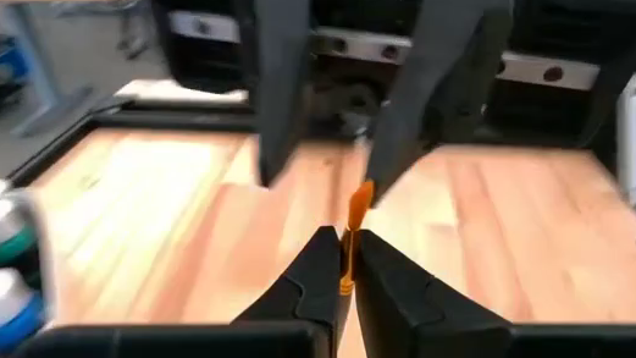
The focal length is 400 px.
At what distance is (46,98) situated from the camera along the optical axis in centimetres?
254.0

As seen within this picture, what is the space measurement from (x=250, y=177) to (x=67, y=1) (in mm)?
1889

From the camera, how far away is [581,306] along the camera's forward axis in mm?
341

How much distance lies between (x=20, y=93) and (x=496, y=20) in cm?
340.9

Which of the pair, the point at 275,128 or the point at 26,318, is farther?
the point at 26,318

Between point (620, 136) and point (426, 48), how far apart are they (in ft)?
1.584

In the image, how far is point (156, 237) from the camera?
0.415 metres

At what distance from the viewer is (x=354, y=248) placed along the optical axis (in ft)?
0.312

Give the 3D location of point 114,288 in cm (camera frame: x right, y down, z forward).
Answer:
(-19.0, 10.2, 36.2)

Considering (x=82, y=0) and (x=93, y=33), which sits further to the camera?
(x=93, y=33)

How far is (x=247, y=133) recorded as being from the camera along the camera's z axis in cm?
58.8

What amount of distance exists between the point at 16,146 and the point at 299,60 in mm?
2720

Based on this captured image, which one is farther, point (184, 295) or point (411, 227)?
point (411, 227)

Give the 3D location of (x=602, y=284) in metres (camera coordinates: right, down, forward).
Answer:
(0.259, 0.096, 0.360)

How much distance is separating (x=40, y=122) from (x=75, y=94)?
33.8 cm

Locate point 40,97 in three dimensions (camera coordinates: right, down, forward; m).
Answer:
(-1.945, -0.574, 2.716)

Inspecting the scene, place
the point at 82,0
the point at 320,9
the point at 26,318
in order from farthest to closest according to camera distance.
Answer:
the point at 82,0
the point at 26,318
the point at 320,9

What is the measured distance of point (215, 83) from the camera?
0.188 m

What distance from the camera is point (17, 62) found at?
2721 mm

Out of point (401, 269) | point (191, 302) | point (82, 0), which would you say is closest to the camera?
point (401, 269)

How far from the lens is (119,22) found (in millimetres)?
4058

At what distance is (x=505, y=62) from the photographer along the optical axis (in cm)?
14.8

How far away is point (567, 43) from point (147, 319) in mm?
349
